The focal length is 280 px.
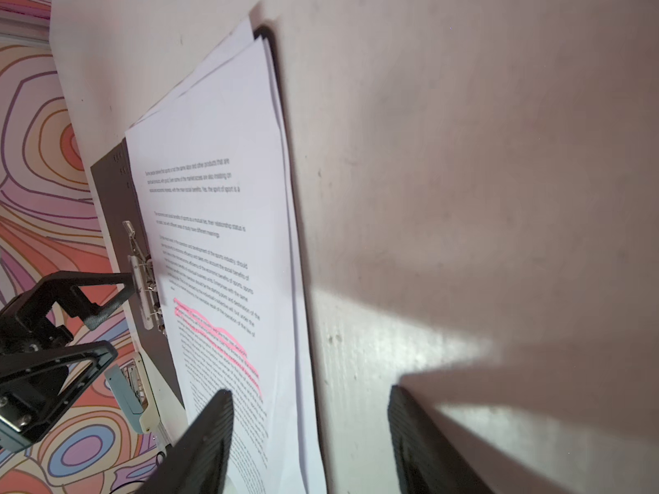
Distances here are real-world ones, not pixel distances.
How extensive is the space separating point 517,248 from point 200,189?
160mm

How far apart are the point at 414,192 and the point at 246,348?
14.2 centimetres

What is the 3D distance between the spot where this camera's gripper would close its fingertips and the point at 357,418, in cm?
3.2

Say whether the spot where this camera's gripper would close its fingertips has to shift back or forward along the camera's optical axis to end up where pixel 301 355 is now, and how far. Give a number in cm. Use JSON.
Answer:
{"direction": "forward", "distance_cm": 3.7}

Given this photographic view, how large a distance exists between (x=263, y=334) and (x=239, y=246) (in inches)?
1.85

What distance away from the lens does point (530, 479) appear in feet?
0.243

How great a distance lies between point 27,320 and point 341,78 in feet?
1.074

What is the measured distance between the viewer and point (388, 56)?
0.071m

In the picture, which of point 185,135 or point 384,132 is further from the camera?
point 185,135

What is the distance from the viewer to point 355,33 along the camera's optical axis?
0.075 meters

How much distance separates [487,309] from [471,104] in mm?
45

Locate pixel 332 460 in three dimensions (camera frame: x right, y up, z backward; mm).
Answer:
(1, -98, -136)

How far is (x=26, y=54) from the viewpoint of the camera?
46.8 centimetres

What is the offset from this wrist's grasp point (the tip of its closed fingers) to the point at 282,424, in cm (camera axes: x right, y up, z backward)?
(-2.0, -4.7, -6.6)

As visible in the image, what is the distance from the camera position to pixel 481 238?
0.068 meters

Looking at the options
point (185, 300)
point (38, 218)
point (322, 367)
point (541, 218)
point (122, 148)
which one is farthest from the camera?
point (38, 218)

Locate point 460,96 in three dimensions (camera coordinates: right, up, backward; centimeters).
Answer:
(2.9, 3.1, -6.3)

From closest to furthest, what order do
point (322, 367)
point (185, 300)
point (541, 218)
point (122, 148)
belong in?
1. point (541, 218)
2. point (322, 367)
3. point (185, 300)
4. point (122, 148)

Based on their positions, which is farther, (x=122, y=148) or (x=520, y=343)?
(x=122, y=148)

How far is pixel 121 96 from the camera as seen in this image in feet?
0.752

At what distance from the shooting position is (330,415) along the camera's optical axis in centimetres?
12.7

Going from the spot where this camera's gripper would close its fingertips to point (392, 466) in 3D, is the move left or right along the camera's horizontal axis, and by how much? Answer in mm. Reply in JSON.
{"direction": "right", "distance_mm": 32}

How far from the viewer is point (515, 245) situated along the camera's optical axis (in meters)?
0.064

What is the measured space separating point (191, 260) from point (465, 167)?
0.629 feet

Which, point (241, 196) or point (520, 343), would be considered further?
point (241, 196)

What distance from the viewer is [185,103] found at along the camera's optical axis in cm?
15.0

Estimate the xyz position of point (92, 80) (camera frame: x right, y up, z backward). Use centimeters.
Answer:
(-26.5, 17.5, -28.8)
